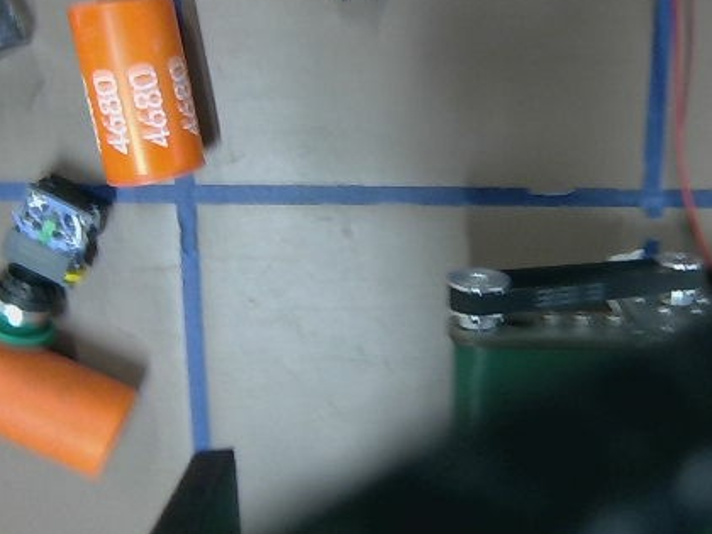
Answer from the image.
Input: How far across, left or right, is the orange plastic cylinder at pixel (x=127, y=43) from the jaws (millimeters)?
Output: 139 millimeters to the left
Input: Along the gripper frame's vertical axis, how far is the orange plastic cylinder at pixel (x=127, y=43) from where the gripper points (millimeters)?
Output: 97 millimeters up
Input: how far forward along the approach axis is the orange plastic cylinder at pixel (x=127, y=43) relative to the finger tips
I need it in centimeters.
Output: 20.0 centimeters
